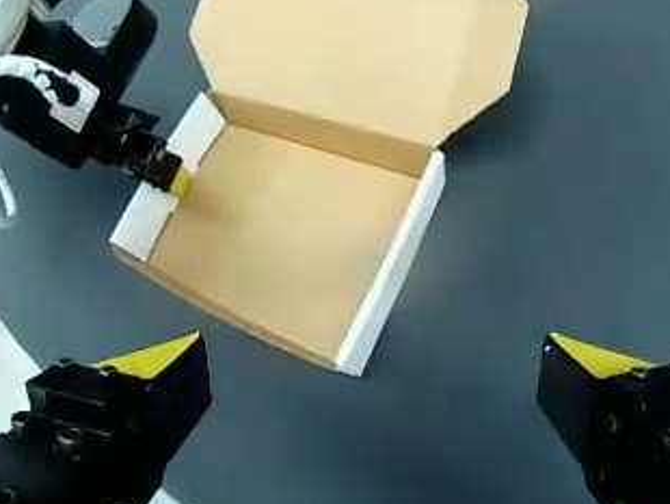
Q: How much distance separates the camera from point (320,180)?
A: 0.327m.
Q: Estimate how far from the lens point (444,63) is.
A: 0.254m.
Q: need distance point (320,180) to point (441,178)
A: 0.089m.
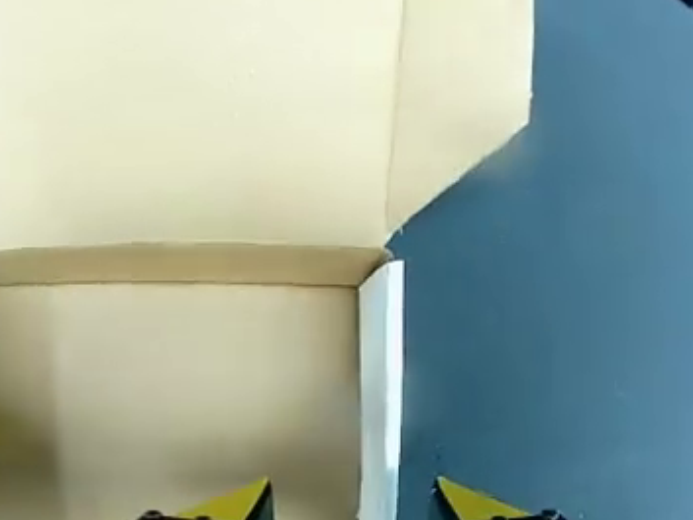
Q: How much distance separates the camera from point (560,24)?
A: 0.228m.
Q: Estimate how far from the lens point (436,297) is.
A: 0.165m.
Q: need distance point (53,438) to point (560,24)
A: 0.373m.
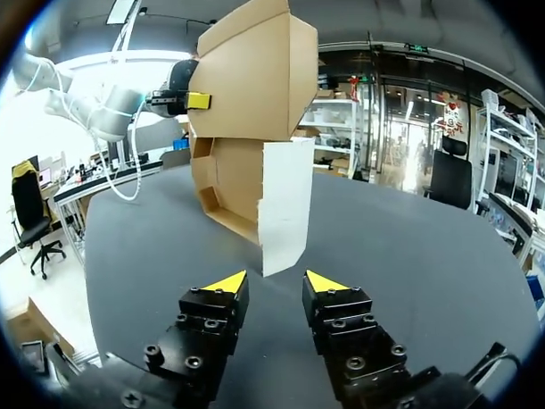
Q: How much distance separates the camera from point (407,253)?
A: 0.206m.
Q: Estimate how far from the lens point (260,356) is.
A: 0.103m.
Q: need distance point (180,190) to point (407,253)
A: 0.520m.
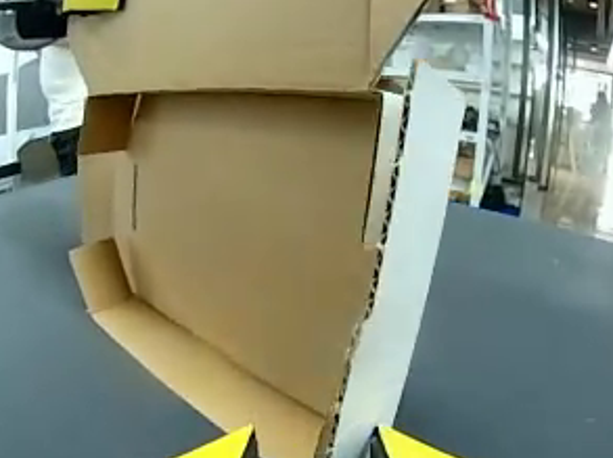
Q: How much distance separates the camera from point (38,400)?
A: 0.177m.
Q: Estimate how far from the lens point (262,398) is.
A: 0.192m.
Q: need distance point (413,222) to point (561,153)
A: 4.378m.
